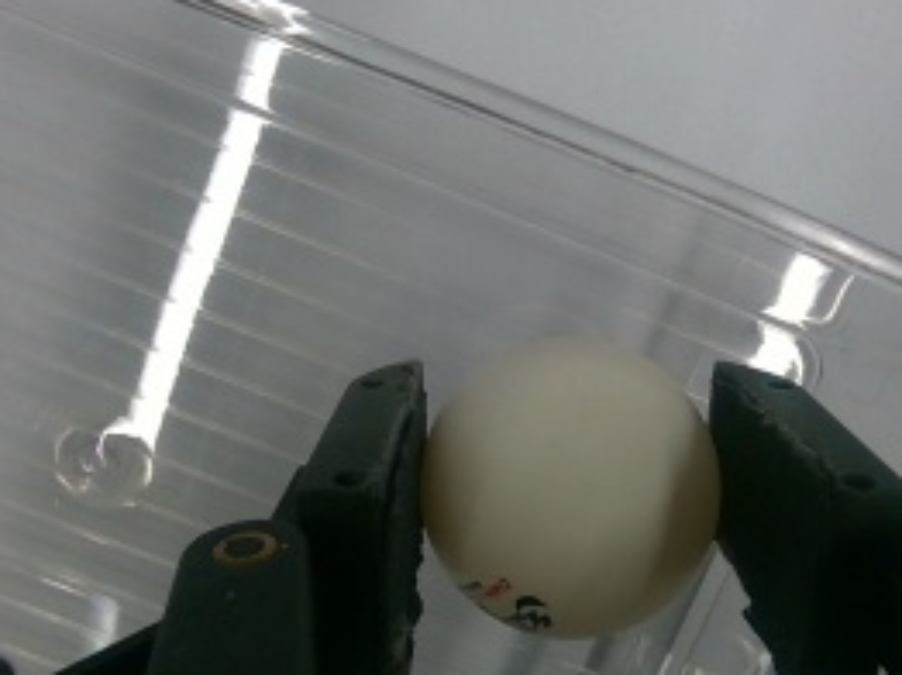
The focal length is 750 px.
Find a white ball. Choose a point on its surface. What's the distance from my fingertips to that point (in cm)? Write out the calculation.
Where the fingertips would meet: at (566, 425), depth ≈ 11.4 cm
White ball: at (569, 473), depth ≈ 8.1 cm
Forward = object depth − fingertip depth = 8.1 − 11.4 = -3.3 cm
Right of the fingertips ≈ -0.2 cm
Down from the fingertips ≈ 0.3 cm
Total distance = √(forward² + right² + down²) = √((-3.3)² + (-0.2)² + 0.3²) = 3.3 cm
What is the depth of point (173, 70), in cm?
14.2
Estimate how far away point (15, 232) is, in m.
0.147
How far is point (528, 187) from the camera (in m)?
0.144
